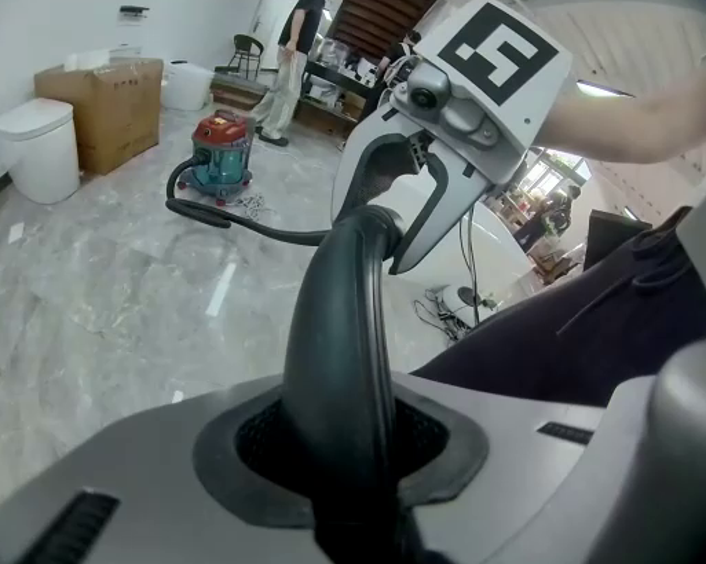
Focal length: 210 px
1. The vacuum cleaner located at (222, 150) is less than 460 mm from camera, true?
no
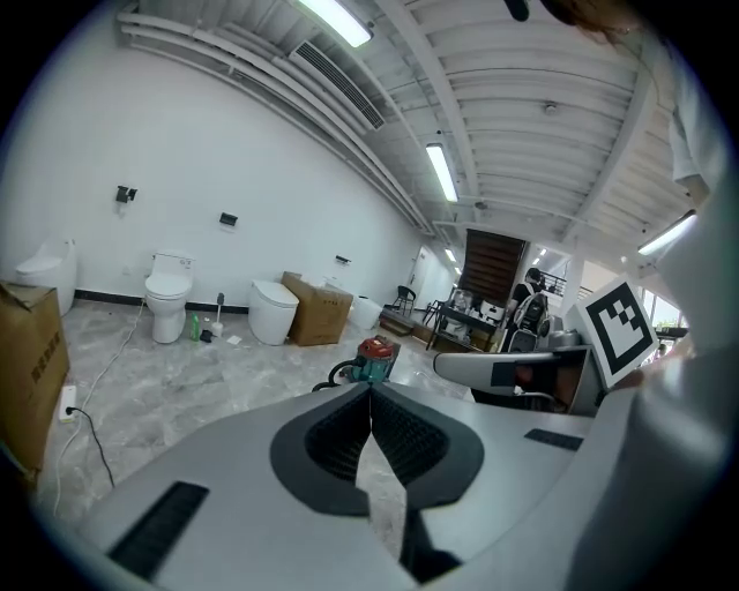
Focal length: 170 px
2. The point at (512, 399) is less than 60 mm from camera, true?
no
